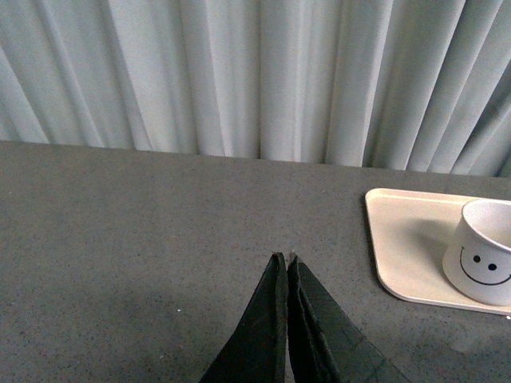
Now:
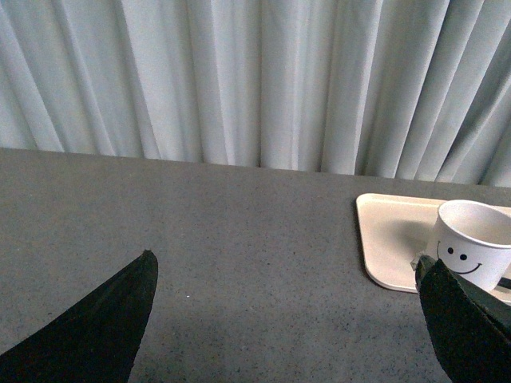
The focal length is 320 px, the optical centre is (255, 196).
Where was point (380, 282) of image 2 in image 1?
[394, 292]
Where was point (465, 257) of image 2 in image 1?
[494, 267]
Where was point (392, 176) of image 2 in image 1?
[403, 168]
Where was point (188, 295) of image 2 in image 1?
[179, 309]
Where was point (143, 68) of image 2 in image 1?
[129, 50]
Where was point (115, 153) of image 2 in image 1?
[102, 143]
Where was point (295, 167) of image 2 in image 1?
[298, 157]
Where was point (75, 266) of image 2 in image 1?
[54, 275]
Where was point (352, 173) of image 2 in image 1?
[360, 164]
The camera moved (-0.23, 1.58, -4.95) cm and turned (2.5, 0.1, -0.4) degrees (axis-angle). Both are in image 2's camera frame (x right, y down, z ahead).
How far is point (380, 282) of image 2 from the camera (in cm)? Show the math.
In image 1: (394, 292)
Lens distortion: small
With the camera's turn undone = (394, 292) rotated by (-2.5, -0.1, 0.4) degrees = (395, 308)
Parallax in y = 308 - 282 = 26 px
Pixels from centre = 308 - 196 = 112 px
Depth = (focal length * move down - pixels from centre * move ahead) / parallax = (320 * 1.58 - 112 * (-4.95)) / 26 = (505.6 - (-554.4)) / 26 = 1060 / 26 = 40.8 cm
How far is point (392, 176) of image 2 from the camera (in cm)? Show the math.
In image 1: (403, 168)
Lens distortion: small
With the camera's turn undone = (403, 168) rotated by (-2.5, -0.1, 0.4) degrees = (402, 183)
Parallax in x = 402 - 392 = 10 px
Pixels from centre = 402 - 255 = 147 px
Depth = (focal length * move right - pixels from centre * move ahead) / parallax = (320 * (-0.23) - 147 * (-4.95)) / 10 = (-73.6 - (-727.65)) / 10 = 654.05 / 10 = 65.4 cm
